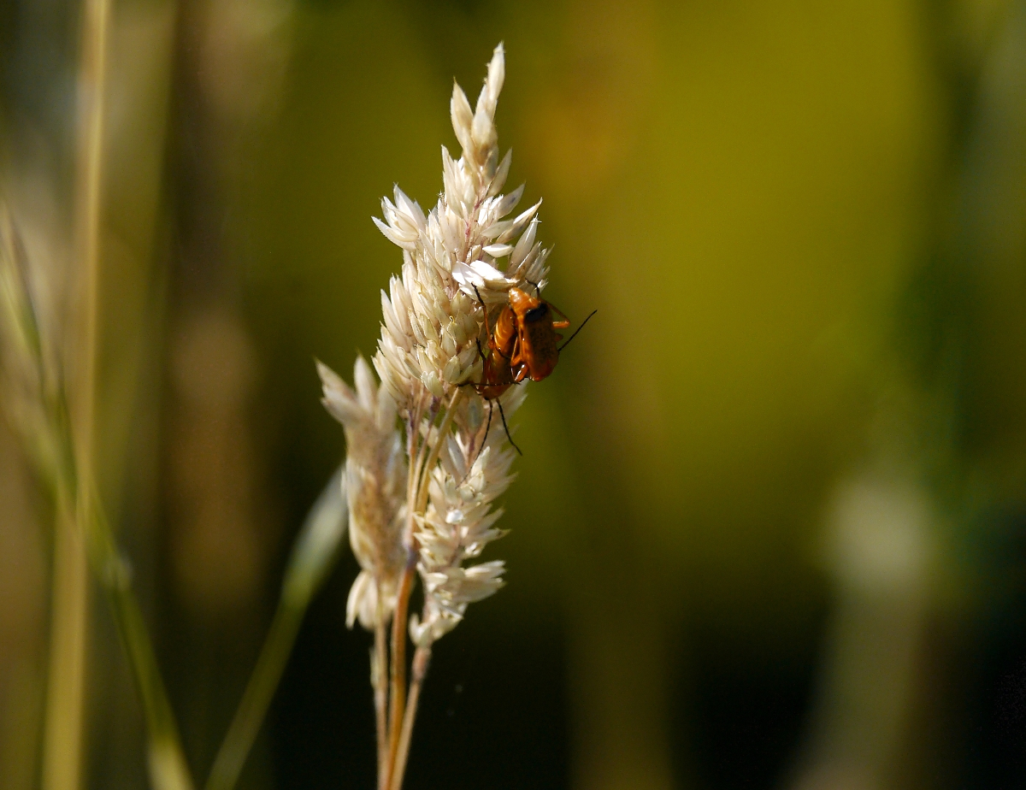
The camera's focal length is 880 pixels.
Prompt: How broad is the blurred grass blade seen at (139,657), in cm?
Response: 0.2 cm

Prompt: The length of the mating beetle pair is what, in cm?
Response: 1.3 cm

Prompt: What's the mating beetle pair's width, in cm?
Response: 0.6 cm

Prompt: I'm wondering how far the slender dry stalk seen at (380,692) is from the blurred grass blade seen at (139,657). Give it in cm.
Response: 1.9 cm

